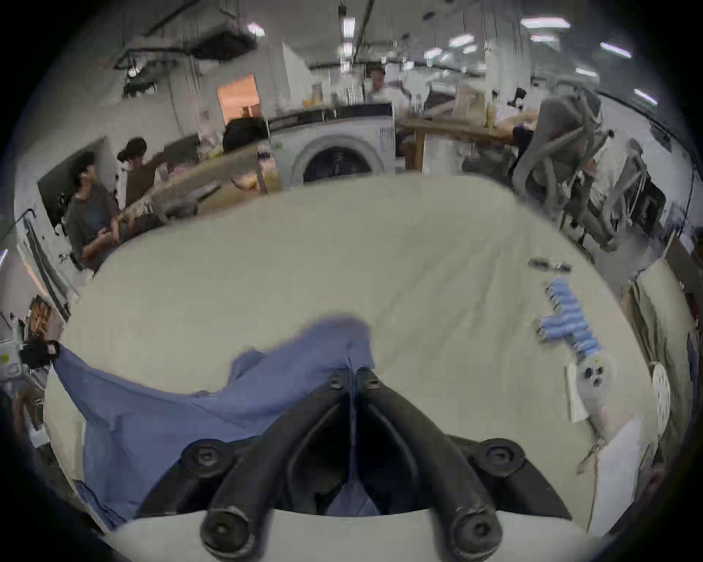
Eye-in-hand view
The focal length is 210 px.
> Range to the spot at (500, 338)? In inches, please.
~8.6 inches.
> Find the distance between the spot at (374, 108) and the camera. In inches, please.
~28.1 inches.
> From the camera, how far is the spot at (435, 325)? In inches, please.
~9.8 inches.
